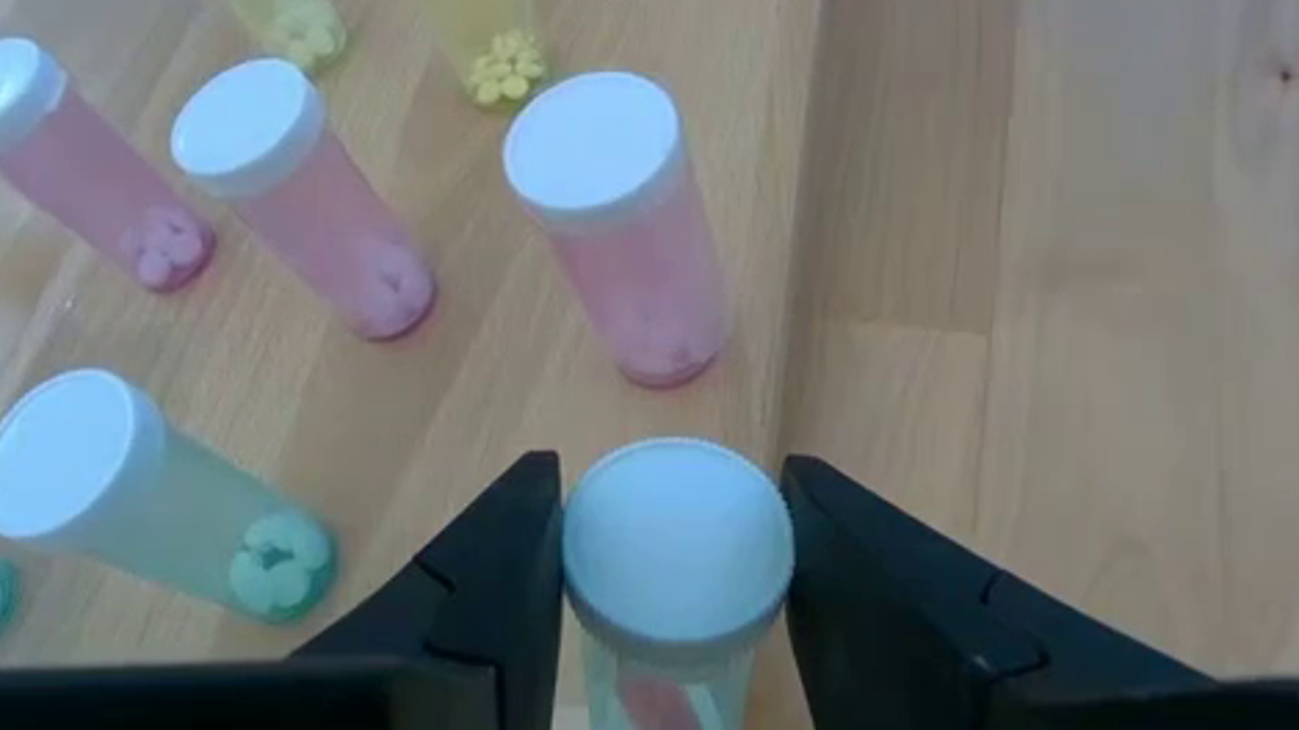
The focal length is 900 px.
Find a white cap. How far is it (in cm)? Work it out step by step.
Pixel: (678, 523)
Edge pixels: (678, 438), (678, 659)
Size in pixels = 659 - 438 = 221 px
Actual size ≈ 2.6 cm
Distance = focal length · actual size / size in pixels = 900 · 2.6 / 221 = 10.6 cm
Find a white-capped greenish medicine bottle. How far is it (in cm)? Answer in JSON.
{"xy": [106, 488], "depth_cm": 12.6}
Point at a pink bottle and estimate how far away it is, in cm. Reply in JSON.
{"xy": [9, 111], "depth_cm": 17.6}
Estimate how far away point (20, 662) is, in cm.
18.7
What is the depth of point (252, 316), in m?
0.217
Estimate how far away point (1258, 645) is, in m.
0.171
